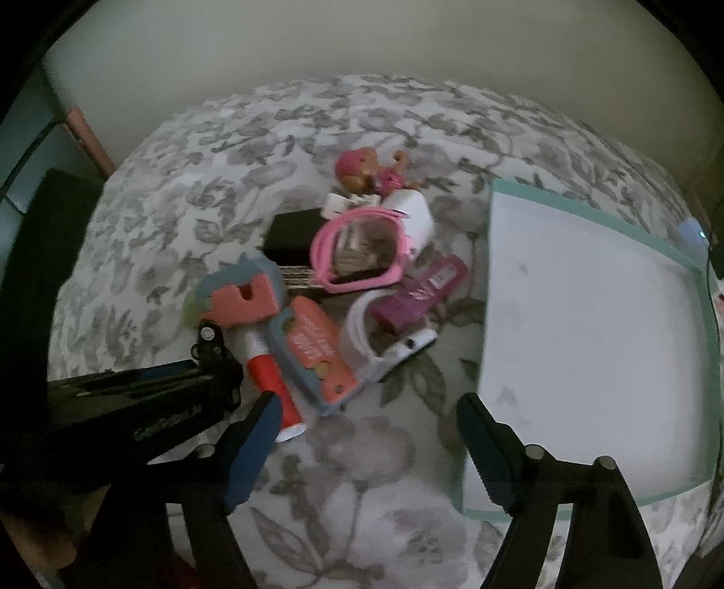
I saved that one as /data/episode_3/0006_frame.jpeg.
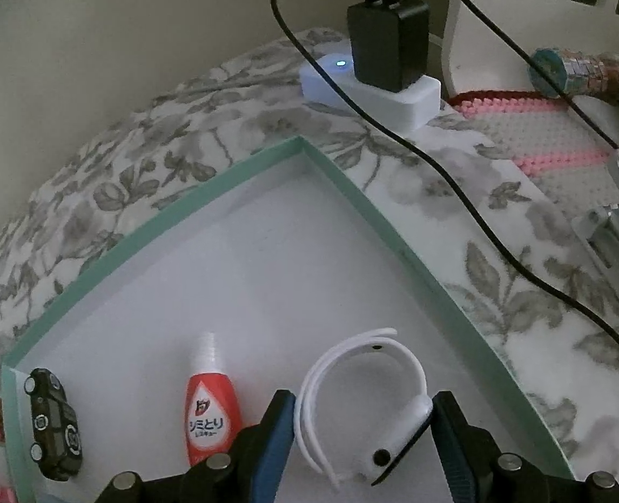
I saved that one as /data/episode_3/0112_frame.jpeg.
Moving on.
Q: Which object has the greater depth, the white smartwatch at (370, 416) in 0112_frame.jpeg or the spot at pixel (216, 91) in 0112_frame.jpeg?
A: I think the spot at pixel (216, 91) in 0112_frame.jpeg.
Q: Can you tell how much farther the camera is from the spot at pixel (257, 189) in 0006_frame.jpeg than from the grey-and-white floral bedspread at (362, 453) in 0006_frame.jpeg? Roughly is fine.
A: Depth difference is 10 centimeters.
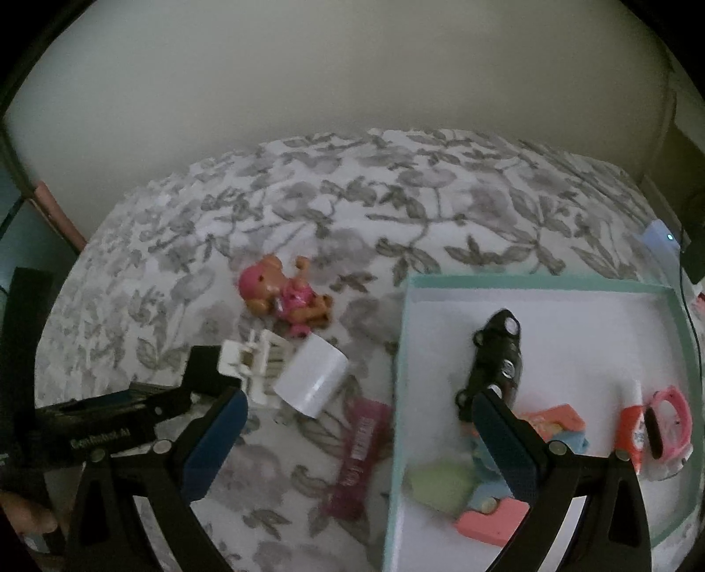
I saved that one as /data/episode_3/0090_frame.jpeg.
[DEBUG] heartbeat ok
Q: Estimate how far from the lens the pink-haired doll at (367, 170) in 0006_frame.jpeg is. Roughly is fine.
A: I'd say 21 centimeters.
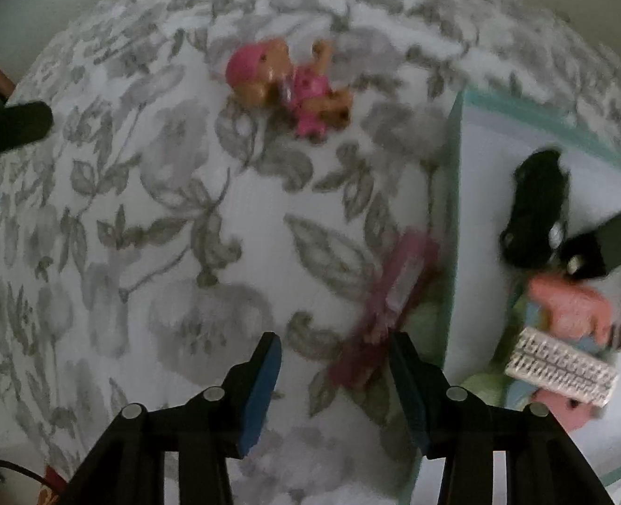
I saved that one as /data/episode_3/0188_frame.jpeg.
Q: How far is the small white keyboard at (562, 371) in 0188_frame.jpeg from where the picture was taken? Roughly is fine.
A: Maybe 8 centimeters.
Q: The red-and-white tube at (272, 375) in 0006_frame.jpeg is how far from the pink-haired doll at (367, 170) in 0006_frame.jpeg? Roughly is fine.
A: That's roughly 17 centimeters.
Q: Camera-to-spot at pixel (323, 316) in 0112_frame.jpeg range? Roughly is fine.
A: Roughly 16 centimeters.
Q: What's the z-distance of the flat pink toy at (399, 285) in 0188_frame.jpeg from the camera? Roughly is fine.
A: Approximately 12 centimeters.
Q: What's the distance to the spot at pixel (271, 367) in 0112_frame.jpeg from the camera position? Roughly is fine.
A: About 15 centimeters.
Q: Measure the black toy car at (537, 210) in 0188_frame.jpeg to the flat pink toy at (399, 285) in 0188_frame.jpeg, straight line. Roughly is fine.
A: Close to 8 centimeters.
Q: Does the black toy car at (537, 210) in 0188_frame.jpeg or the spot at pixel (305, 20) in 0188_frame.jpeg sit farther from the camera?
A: The spot at pixel (305, 20) in 0188_frame.jpeg, by depth.
